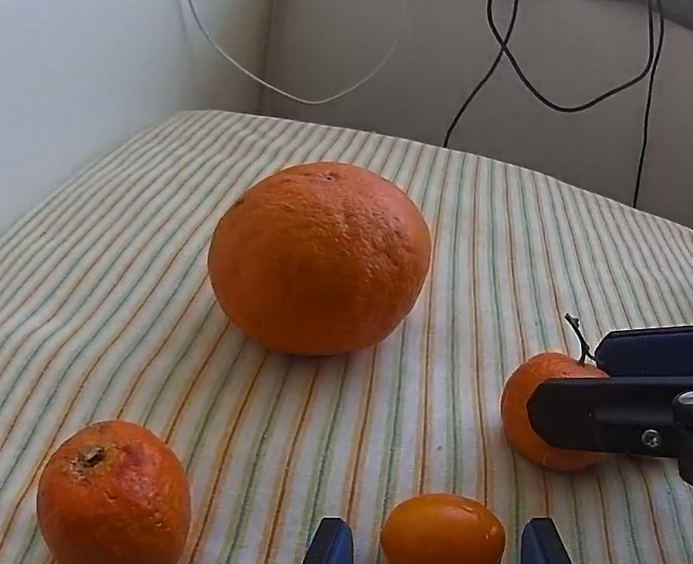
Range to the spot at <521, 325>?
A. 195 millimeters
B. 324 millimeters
A
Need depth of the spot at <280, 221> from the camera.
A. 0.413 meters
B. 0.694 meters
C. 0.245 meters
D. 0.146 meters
D
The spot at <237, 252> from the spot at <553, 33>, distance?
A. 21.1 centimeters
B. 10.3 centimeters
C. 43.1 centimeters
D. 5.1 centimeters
C
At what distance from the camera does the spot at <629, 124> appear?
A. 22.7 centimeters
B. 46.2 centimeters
B
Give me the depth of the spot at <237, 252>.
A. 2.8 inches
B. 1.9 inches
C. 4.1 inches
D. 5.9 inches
D
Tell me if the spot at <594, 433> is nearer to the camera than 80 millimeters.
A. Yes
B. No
B
